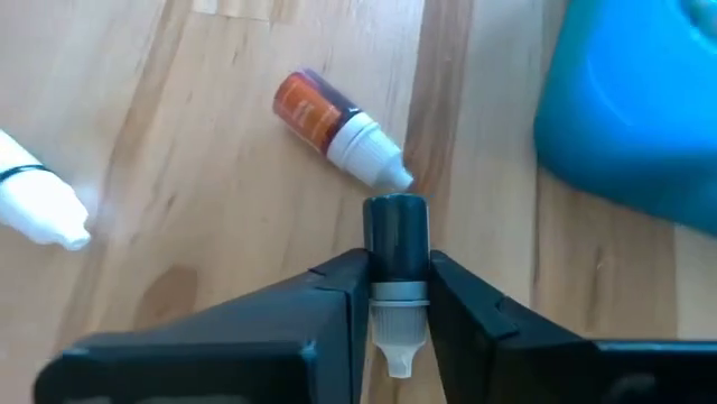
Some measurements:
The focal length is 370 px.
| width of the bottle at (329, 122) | 0.7 in |
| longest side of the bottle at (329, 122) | 2.0 in |
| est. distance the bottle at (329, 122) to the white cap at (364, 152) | 0.5 in |
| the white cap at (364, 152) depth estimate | 4.2 in |
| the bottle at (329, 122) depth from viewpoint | 4.2 in |
